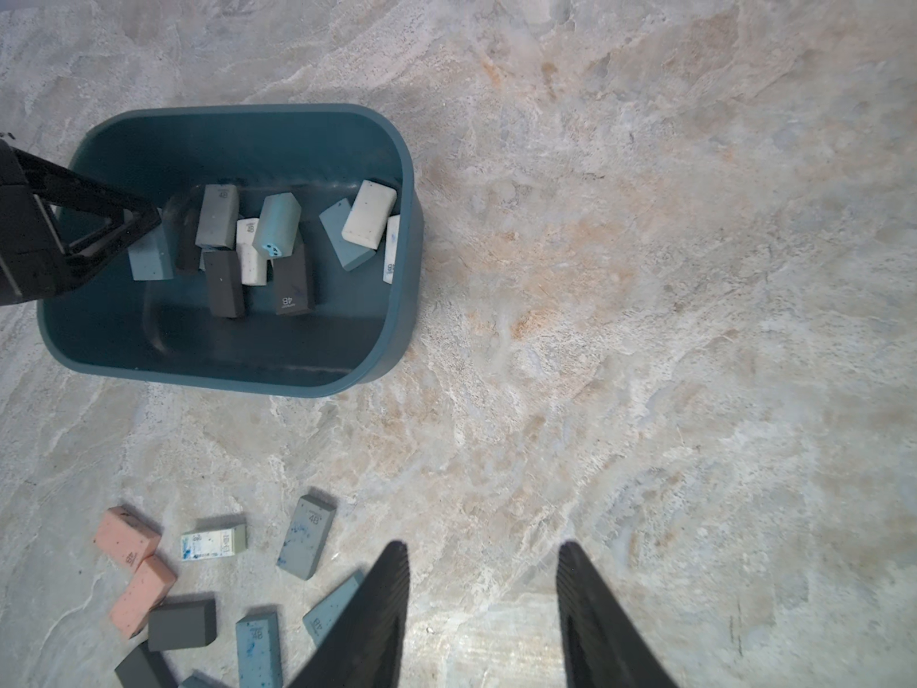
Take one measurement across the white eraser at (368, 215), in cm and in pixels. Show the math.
Real size ≈ 4.5 cm
Edge pixels: (358, 244), (380, 184)
Size in pixels = √((380 - 358)² + (244 - 184)²) = 64 px
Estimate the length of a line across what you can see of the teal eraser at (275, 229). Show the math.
Real size ≈ 4.6 cm
Edge pixels: (270, 257), (284, 193)
Size in pixels = √((284 - 270)² + (257 - 193)²) = 66 px
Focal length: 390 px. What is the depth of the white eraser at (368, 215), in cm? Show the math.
Depth = focal length × real size / size in pixels = 390 × 4.5 / 64 = 27.4 cm
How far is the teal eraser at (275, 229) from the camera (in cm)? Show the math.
Depth = focal length × real size / size in pixels = 390 × 4.6 / 66 = 27.2 cm
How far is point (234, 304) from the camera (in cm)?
27.9
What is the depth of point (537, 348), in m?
0.260
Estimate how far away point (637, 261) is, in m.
0.258
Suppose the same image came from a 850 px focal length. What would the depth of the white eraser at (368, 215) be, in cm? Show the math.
Depth = focal length × real size / size in pixels = 850 × 4.5 / 64 = 59.8 cm
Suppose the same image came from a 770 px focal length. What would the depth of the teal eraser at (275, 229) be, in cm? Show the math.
Depth = focal length × real size / size in pixels = 770 × 4.6 / 66 = 53.7 cm
